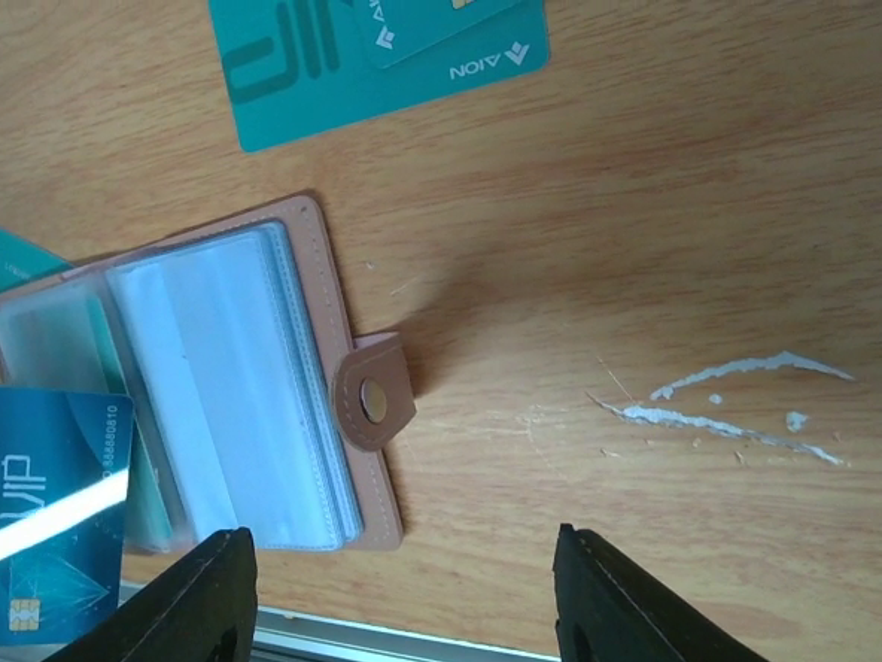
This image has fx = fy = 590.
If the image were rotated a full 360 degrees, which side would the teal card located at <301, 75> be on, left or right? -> Left
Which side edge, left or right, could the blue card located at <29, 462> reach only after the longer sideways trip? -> Right
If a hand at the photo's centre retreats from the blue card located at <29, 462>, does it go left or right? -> Right
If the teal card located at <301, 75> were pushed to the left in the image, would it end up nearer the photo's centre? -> No
